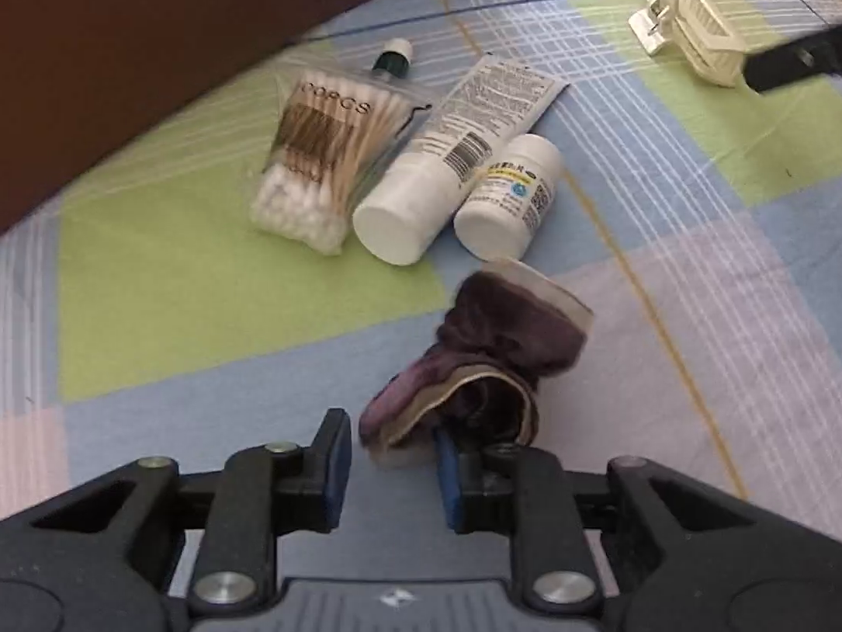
Pulled directly away from the camera, would the small green vial at (394, 62) lead the way ahead of the dark purple velvet scrunchie at (490, 352)? Format: JSON
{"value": "yes"}

If the camera's view of one object were obstructed by the other after lining them up, which would be doing the obstructing, the white tube at (455, 146) or the dark purple velvet scrunchie at (490, 352)? Format: JSON
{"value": "the dark purple velvet scrunchie"}

